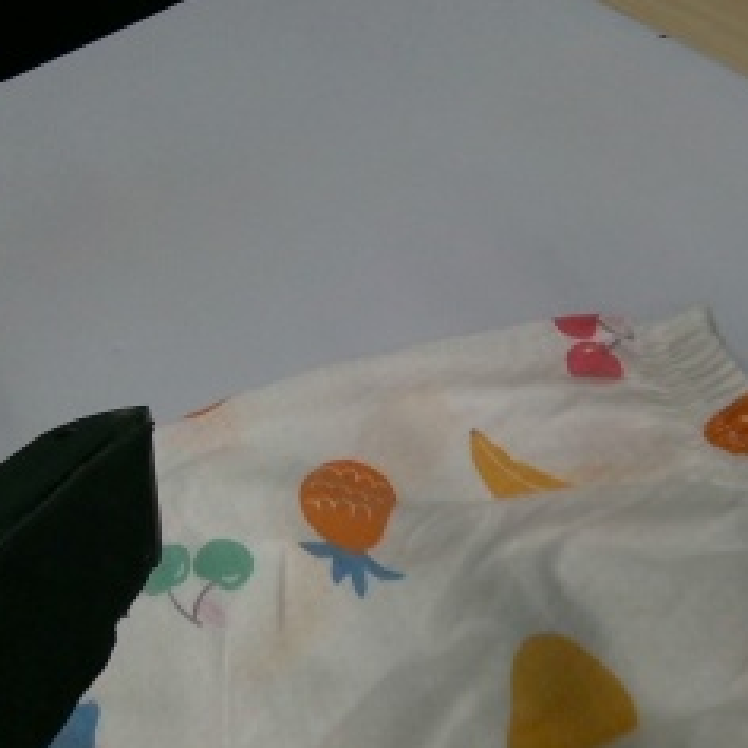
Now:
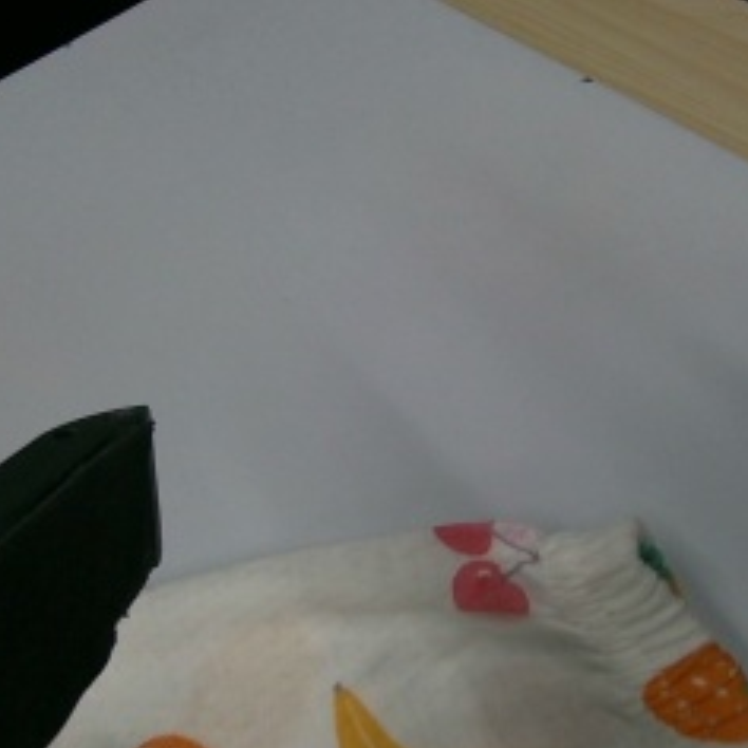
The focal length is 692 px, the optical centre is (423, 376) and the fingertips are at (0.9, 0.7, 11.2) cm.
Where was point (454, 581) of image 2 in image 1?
[567, 355]
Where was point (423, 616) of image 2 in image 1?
[540, 380]
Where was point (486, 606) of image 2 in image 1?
[590, 373]
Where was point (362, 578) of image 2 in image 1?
[497, 354]
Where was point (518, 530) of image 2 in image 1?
[617, 319]
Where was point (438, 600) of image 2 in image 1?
[555, 368]
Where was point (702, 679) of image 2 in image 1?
[747, 416]
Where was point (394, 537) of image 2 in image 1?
[520, 327]
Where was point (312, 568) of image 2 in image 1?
[455, 347]
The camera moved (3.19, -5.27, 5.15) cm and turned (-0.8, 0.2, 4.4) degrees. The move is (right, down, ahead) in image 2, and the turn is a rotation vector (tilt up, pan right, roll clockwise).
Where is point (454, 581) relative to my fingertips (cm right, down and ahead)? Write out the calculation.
Same point in image 1: (567, 355)
Lens distortion: small
Without the rotation = (567, 355) rotated by (0.8, -0.2, -4.4) degrees = (562, 334)
Shift in y = 334 - 581 = -247 px
Pixels from centre = 334 - 376 = -42 px
Depth = (focal length × move down - pixels from centre × move ahead) / shift = (692 × (-5.27) - (-42) × 5.15) / (-247) = (-3646.84 - (-216.3)) / (-247) = -3430.54 / (-247) = 13.9 cm
Right of the camera = (x - centre x) × depth / focal length = (454 - 423) × 13.9 / 692 = 0.6 cm
Down from the camera = (y - centre y) × depth / focal length = (581 - 376) × 13.9 / 692 = 4.1 cm
Offset = (right, down, depth) - fingertips = (0.6, 4.1, 13.9) - (0.9, 0.7, 11.2) = (-0.3, 3.4, 2.7) cm
Between the fingers? no
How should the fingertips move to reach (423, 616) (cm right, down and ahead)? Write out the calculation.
Same point in image 1: (540, 380)
Lens distortion: small
Without the rotation = (540, 380) rotated by (0.8, -0.2, -4.4) degrees = (537, 361)
Shift in y = 361 - 616 = -255 px
Pixels from centre = 361 - 376 = -15 px
Depth = (focal length × move down - pixels from centre × move ahead) / shift = (692 × (-5.27) - (-15) × 5.15) / (-255) = (-3646.84 - (-77.25)) / (-255) = -3569.59 / (-255) = 14.0 cm
Right of the camera = (x - centre x) × depth / focal length = (423 - 423) × 14.0 / 692 = 0.0 cm
Down from the camera = (y - centre y) × depth / focal length = (616 - 376) × 14.0 / 692 = 4.9 cm
Offset = (right, down, depth) - fingertips = (0.0, 4.9, 14.0) - (0.9, 0.7, 11.2) = (-0.9, 4.2, 2.8) cm
Between the fingers? no
